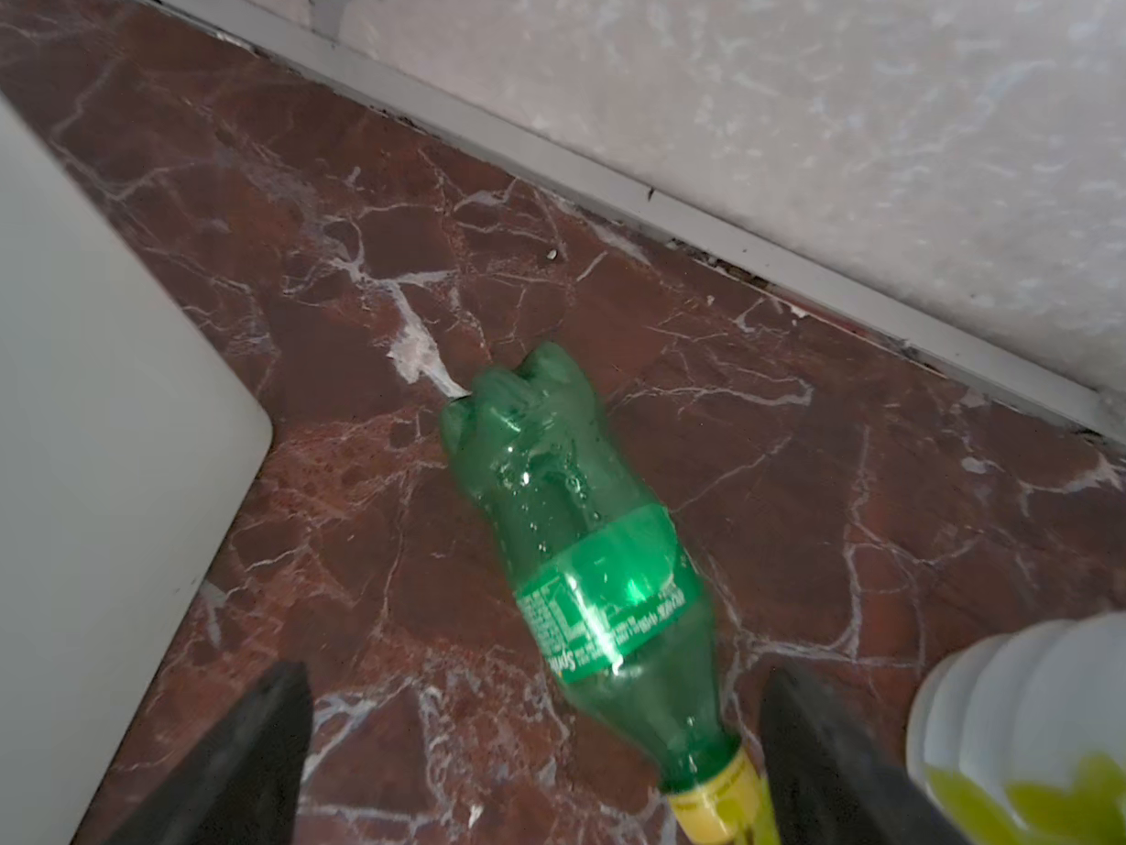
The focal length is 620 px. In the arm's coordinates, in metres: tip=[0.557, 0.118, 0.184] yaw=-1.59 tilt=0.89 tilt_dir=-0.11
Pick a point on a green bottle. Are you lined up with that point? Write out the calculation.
Green bottle: pixel (584, 572)
Where the gripper would land if lowered vertically: (473, 657)
Gap right in the image: about 0.032 m
Gap up in the image: about 0.025 m
Image right, in the arm's axes = (cos(yaw), sin(yaw)) = (cos(-1.59), sin(-1.59)) = (-0.019, -1.000)
Image up, in the arm's axes = (-sin(yaw), cos(yaw)) = (1.000, -0.019)
Move = gap right * image right + gap up * image up = 0.032 * (-0.019, -1.000) + 0.025 * (1.000, -0.019) = (0.024, -0.032) m
New position = tip + move = (0.557, 0.118) + (0.024, -0.032) = (0.581, 0.086) m
Distance to move = sqrt(0.024^2 + (-0.032)^2) = 0.040 m
Lined up (within 0.02 m)? 0.040 >= 0.02, so no
